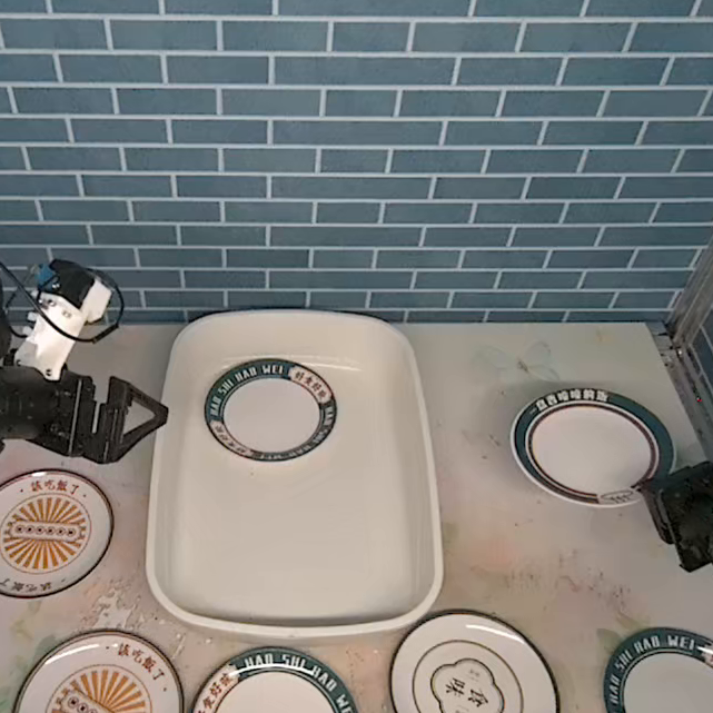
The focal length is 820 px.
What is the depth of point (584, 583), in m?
0.973
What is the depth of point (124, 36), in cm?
92.8
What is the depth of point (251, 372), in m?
1.161
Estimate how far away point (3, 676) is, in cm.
89.7
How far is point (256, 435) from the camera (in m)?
1.093
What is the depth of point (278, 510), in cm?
103.1
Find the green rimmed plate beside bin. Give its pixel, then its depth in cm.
(268, 409), 112.2 cm
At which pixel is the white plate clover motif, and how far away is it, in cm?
(473, 694), 88.1 cm
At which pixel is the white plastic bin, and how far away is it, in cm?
(293, 494), 104.4 cm
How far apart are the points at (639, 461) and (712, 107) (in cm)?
44.7
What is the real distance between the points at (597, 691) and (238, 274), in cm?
71.2
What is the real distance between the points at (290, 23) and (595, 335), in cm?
65.7
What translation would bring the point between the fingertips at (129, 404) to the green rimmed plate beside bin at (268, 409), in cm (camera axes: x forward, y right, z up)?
39.0, 12.7, -0.9
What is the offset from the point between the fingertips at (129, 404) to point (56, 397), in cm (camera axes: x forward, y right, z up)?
-9.3, -4.2, 0.6
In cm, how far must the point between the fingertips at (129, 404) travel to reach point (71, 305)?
12.3
